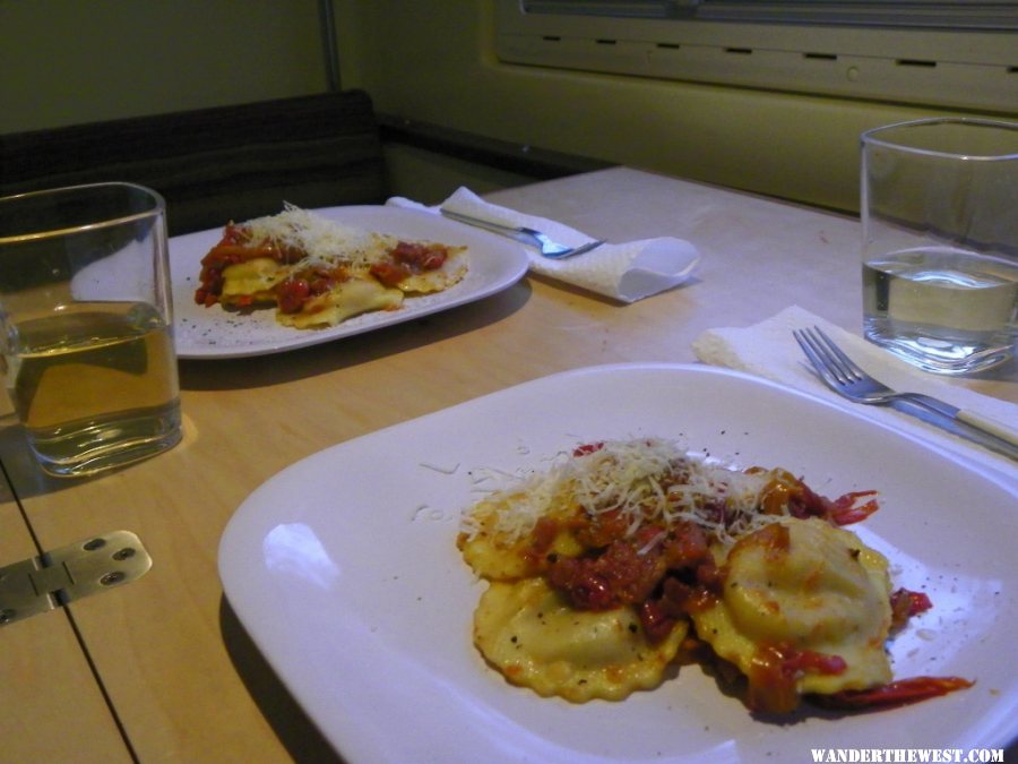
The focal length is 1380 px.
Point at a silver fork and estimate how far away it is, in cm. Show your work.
Location: (526, 237)
Edges: (442, 213), (600, 246)
Span in pixels = sqrt((600 - 442)**2 + (246 - 213)**2) = 161 px
Physical span ~ 9.1 cm
Depth = focal length * physical span / span in pixels = 1380 * 9.1 / 161 = 78.0 cm
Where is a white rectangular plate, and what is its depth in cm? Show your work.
Location: (275, 338)
Edges: (177, 315), (523, 250)
Span in pixels = sqrt((523 - 177)**2 + (315 - 250)**2) = 352 px
Physical span ~ 18.2 cm
Depth = focal length * physical span / span in pixels = 1380 * 18.2 / 352 = 71.4 cm
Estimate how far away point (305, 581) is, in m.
0.49
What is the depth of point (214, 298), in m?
0.72
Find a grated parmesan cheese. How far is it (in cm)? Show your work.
Location: (629, 492)
Edges: (464, 513), (769, 483)
Span in pixels = sqrt((769 - 464)**2 + (513 - 483)**2) = 306 px
Physical span ~ 11.3 cm
Depth = focal length * physical span / span in pixels = 1380 * 11.3 / 306 = 51.0 cm
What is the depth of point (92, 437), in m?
0.57
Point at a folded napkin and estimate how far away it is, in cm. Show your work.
Location: (594, 265)
Edges: (390, 199), (687, 279)
Span in pixels = sqrt((687 - 390)**2 + (279 - 199)**2) = 308 px
Physical span ~ 16.1 cm
Depth = focal length * physical span / span in pixels = 1380 * 16.1 / 308 = 72.1 cm
